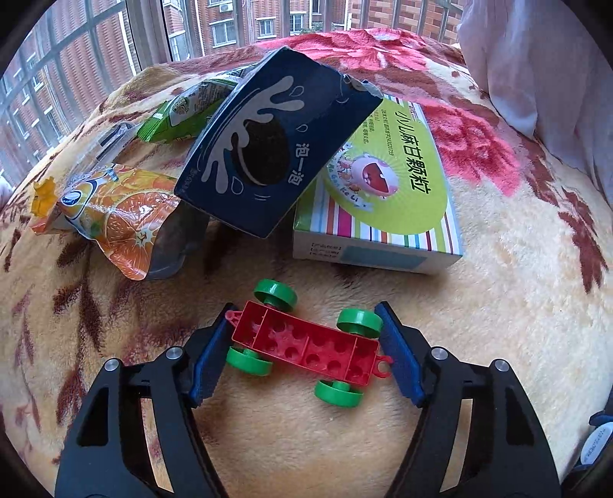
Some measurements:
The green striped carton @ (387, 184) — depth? 11.3 centimeters.
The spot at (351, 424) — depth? 8.1 centimeters.
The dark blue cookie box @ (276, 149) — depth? 8.3 centimeters.
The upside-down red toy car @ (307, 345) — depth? 9.0 centimeters.
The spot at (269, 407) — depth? 8.7 centimeters.
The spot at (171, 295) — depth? 11.0 centimeters.
